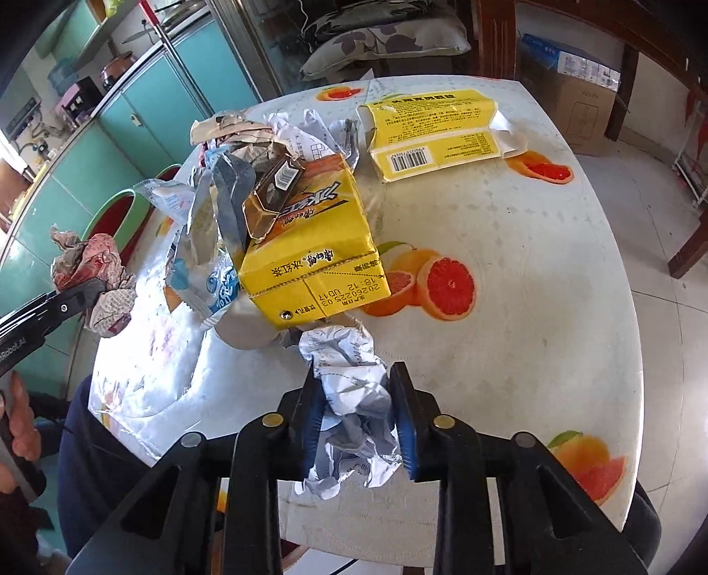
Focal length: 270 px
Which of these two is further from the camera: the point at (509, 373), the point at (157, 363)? The point at (157, 363)
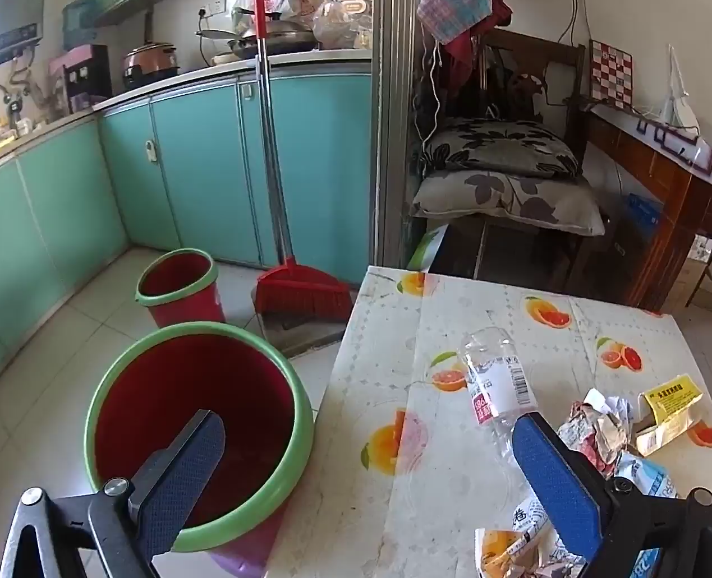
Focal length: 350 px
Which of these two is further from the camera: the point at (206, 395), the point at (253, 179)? The point at (253, 179)
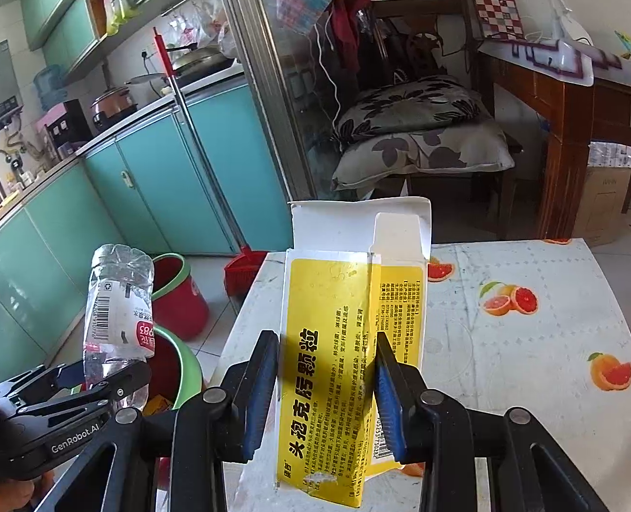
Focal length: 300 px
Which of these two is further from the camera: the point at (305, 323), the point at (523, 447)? The point at (305, 323)
